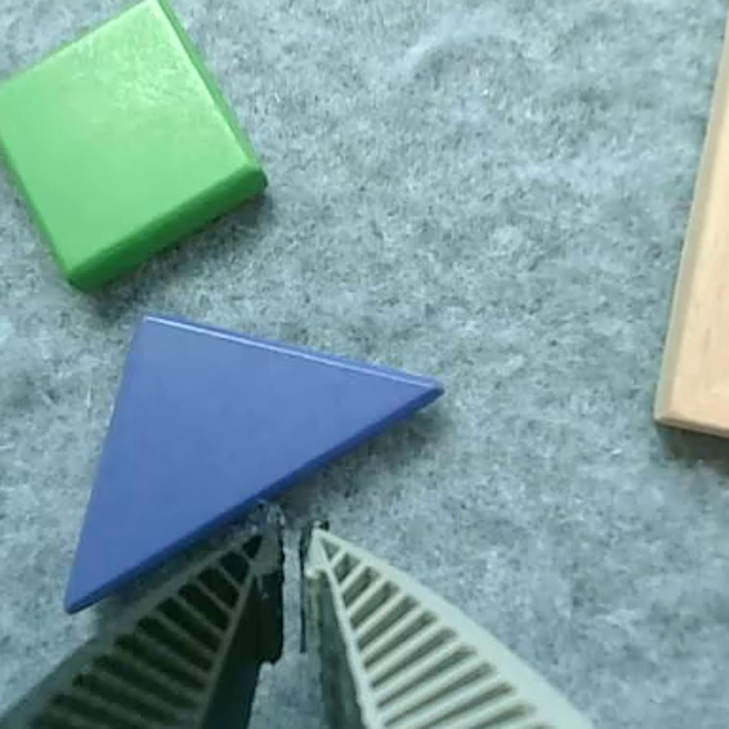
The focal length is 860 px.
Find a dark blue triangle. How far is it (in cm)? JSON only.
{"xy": [226, 414], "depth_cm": 12.7}
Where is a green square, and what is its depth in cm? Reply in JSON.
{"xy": [126, 149], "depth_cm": 13.4}
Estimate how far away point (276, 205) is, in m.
0.140
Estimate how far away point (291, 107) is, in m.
0.142
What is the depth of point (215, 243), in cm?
14.0
